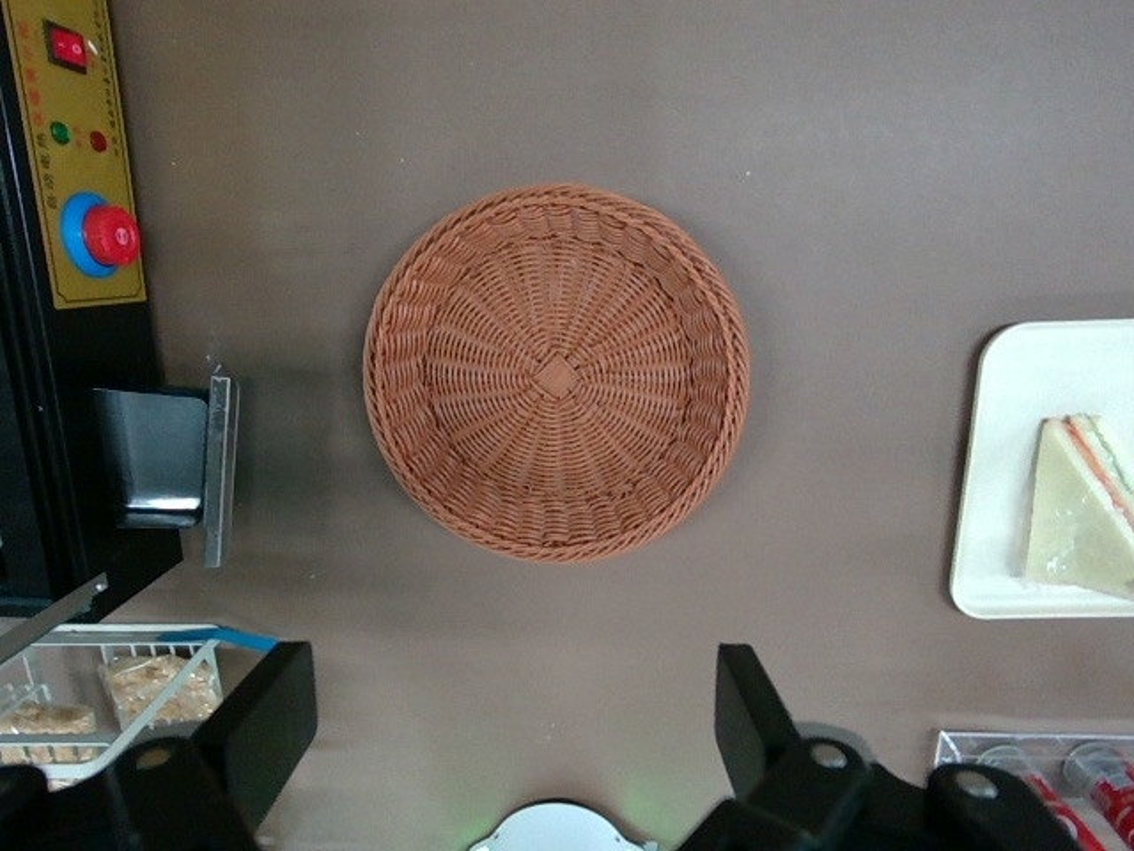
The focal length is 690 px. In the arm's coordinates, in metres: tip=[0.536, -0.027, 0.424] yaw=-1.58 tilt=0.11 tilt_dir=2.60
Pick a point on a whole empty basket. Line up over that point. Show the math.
Whole empty basket: pixel (557, 371)
Going straight down, the gripper lands at: (581, 368)
Gap right in the picture ~ -0.020 m
Gap up in the picture ~ -0.003 m
Picture right, in the arm's axes = (cos(yaw), sin(yaw)) = (cos(-1.58), sin(-1.58)) = (-0.009, -1.000)
Picture up, in the arm's axes = (-sin(yaw), cos(yaw)) = (1.000, -0.009)
Move = gap right * picture right + gap up * picture up = -0.020 * (-0.009, -1.000) + (-0.003) * (1.000, -0.009) = (-0.003, 0.020) m
Goal = tip + move = (0.536, -0.027) + (-0.003, 0.020) = (0.533, -0.007) m
Distance to move = sqrt((-0.003)**2 + 0.020**2) = 0.02022 m
Lined up before moving (within 0.02 m)? 0.02022 >= 0.02, so no
